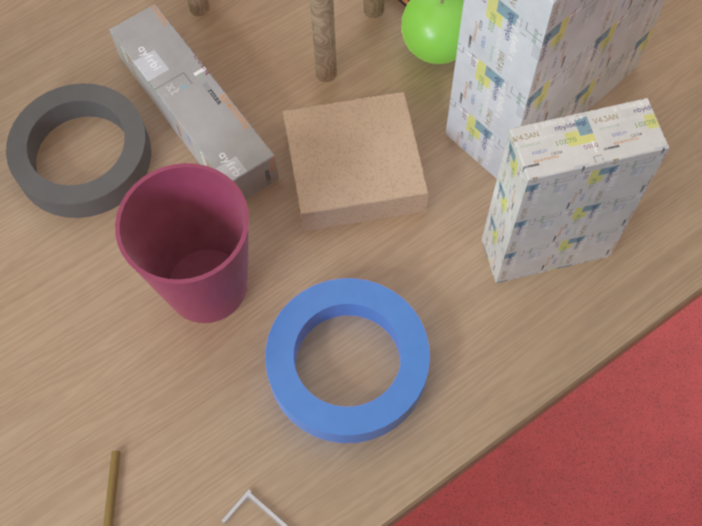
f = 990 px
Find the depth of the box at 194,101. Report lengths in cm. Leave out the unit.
76.4

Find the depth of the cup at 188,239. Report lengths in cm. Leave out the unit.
73.4

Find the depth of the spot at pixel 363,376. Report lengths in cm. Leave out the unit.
71.4

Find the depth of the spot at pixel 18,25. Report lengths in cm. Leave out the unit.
84.2

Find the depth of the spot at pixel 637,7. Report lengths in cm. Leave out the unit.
69.7

